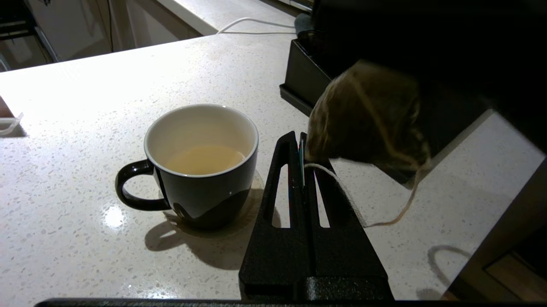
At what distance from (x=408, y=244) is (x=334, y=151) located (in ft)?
0.79

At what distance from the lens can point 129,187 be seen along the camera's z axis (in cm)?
29.7

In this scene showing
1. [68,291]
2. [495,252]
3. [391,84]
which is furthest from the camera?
[495,252]

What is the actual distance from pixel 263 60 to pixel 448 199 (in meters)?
0.40

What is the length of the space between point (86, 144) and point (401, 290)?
0.38 m

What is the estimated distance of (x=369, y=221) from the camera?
11.73 inches

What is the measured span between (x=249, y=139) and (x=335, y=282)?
18.5cm

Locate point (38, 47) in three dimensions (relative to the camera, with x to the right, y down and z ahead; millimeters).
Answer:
(-1058, -489, 1215)

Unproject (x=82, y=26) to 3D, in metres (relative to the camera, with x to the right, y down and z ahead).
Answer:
(-0.932, -0.630, 1.316)

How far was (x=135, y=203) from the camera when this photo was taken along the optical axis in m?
0.24

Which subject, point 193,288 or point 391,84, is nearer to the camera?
point 391,84

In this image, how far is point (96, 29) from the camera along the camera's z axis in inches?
53.39

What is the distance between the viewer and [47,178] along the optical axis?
291 mm

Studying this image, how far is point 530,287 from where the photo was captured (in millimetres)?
860

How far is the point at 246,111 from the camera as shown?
0.42 metres

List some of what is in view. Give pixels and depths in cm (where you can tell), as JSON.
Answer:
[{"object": "tan tea bag", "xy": [367, 120], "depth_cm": 8.7}, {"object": "small black mug", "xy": [201, 170]}, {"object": "slack string", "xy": [401, 213]}]

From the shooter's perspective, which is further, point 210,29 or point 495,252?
point 495,252

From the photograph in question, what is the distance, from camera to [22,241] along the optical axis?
0.788 feet
